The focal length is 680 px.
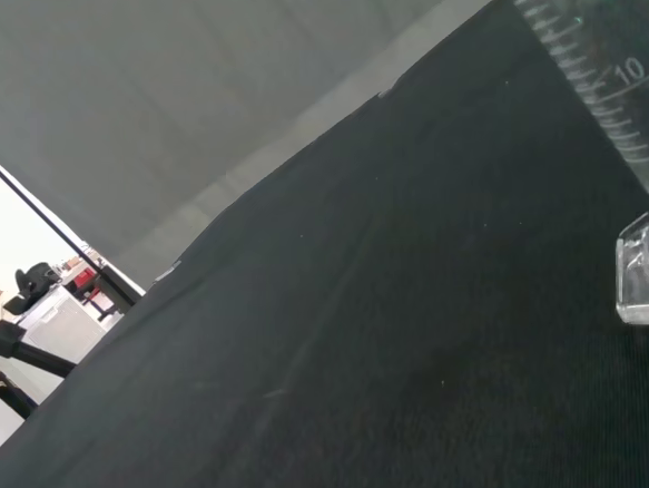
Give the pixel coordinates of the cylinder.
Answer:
(616, 113)

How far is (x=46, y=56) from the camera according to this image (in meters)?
1.979

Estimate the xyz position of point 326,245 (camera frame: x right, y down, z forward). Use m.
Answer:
(0.001, 0.001, 0.389)

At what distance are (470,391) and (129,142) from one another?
6.630ft

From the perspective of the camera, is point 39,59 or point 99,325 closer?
point 39,59

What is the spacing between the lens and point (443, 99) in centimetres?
49.6

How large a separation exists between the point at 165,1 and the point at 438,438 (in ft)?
5.928

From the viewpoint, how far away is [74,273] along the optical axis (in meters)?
6.811

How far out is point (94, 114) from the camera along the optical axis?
204.1 centimetres

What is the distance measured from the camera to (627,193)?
19.4 centimetres

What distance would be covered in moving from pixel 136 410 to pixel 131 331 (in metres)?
0.273

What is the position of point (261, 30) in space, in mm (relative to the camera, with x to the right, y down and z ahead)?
(-162, -546, 1748)

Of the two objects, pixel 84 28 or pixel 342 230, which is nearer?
pixel 342 230

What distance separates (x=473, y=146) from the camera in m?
0.341

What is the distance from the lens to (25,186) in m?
2.290

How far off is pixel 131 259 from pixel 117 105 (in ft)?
1.860

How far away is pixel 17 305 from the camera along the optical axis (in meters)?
2.902

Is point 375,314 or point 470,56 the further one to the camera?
point 470,56
